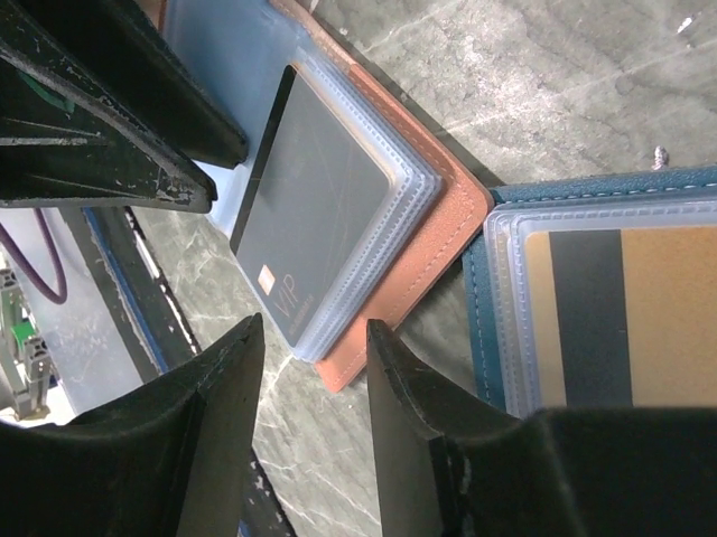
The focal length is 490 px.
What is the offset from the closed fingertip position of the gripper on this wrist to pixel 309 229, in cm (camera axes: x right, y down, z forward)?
(-0.2, -3.0, 0.8)

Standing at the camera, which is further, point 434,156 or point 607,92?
point 434,156

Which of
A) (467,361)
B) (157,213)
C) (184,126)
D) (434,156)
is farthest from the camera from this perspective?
(157,213)

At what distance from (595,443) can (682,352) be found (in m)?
0.072

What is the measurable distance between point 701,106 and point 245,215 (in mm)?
140

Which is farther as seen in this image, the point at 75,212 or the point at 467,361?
the point at 75,212

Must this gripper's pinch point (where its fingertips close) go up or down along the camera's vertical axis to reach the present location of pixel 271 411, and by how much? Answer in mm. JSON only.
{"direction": "down", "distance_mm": 54}

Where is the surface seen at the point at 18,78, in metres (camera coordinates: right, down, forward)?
(-0.101, -0.056, 0.137)

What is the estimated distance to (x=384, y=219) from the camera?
13.1 centimetres

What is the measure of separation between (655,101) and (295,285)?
116 mm

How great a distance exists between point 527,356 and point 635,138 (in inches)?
1.98

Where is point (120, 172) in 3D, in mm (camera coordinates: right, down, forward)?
(-79, -32, 155)

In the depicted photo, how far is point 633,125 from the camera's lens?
0.323 ft

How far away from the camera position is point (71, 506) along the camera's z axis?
4.4 centimetres

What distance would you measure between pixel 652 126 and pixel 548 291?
3.7 cm

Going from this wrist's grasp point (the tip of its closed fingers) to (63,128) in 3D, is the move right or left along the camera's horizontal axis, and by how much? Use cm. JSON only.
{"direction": "left", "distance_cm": 7.8}

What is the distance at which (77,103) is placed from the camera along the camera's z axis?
0.134 metres

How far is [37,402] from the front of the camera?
2.918 feet

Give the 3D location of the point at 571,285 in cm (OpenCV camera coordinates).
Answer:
(4.2, 0.3, 9.9)

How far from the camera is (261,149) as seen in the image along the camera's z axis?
0.164m

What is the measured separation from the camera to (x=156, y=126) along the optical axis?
0.561 ft

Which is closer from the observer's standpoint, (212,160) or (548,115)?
(548,115)

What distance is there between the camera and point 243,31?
0.154 m

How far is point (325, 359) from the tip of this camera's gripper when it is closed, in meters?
0.034

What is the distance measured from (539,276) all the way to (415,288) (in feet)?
0.140

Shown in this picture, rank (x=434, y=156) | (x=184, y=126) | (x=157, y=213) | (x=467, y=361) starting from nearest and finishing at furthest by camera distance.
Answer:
1. (x=434, y=156)
2. (x=467, y=361)
3. (x=184, y=126)
4. (x=157, y=213)

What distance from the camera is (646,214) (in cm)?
8.7
